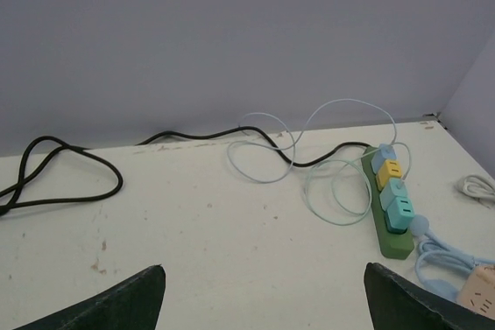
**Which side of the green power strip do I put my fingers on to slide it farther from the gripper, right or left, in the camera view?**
left

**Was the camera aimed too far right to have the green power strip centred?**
no

